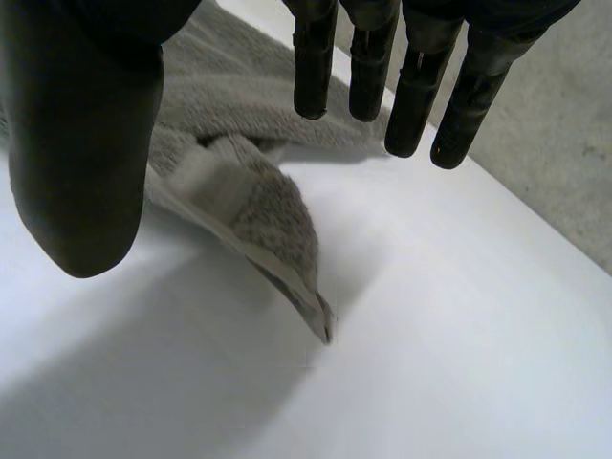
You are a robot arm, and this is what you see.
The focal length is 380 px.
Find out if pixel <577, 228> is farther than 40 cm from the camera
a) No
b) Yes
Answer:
b) Yes
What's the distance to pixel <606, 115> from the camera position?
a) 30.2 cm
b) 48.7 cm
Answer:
b) 48.7 cm
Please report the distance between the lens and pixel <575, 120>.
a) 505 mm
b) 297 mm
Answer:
a) 505 mm
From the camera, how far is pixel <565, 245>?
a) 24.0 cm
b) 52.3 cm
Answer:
b) 52.3 cm
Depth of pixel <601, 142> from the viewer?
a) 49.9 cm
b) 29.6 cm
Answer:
a) 49.9 cm
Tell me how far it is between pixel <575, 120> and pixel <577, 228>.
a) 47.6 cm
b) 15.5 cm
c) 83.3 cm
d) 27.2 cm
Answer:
b) 15.5 cm
